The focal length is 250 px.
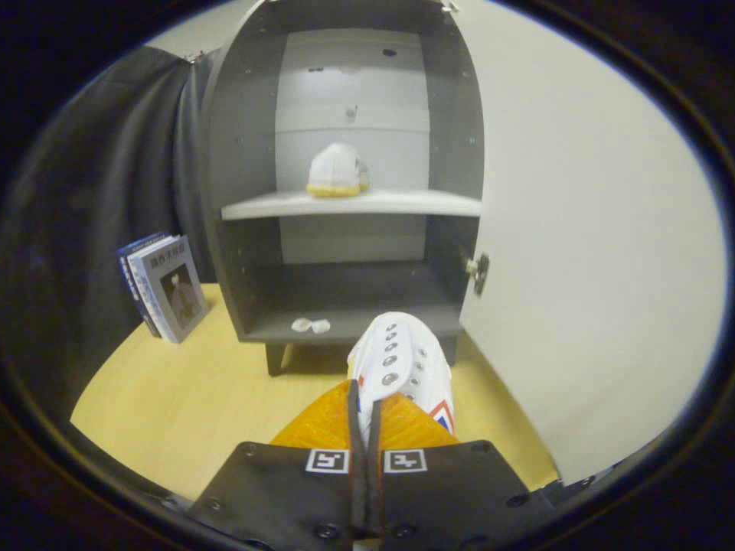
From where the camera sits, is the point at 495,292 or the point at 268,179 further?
the point at 268,179

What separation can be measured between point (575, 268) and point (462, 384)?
326 millimetres

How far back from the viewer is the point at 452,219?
1.287 feet

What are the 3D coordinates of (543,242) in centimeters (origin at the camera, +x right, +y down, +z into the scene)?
(16.1, -3.7, 18.9)

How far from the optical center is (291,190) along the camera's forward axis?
0.469 m

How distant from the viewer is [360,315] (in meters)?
0.376

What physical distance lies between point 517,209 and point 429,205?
107 millimetres

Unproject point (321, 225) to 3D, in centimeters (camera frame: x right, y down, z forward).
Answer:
(-10.0, -12.5, 52.9)

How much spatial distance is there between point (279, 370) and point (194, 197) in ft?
2.038

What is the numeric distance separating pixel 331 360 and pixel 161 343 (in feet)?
1.435

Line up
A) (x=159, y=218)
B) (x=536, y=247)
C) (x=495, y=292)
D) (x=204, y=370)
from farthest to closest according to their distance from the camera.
1. (x=159, y=218)
2. (x=204, y=370)
3. (x=495, y=292)
4. (x=536, y=247)

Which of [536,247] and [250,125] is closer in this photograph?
[536,247]

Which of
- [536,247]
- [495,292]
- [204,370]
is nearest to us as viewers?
[536,247]

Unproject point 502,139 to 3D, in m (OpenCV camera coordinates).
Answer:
(0.149, -0.175, 0.210)

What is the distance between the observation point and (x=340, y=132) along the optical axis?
0.461 m

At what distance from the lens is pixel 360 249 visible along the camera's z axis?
566 mm

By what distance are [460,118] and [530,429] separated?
59.5 centimetres

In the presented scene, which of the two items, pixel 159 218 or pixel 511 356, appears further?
pixel 159 218

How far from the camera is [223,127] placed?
22.8 cm

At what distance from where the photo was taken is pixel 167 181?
1.745 ft

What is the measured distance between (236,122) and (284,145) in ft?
0.711

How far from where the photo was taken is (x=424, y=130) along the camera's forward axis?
18.25 inches

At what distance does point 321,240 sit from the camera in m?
0.546
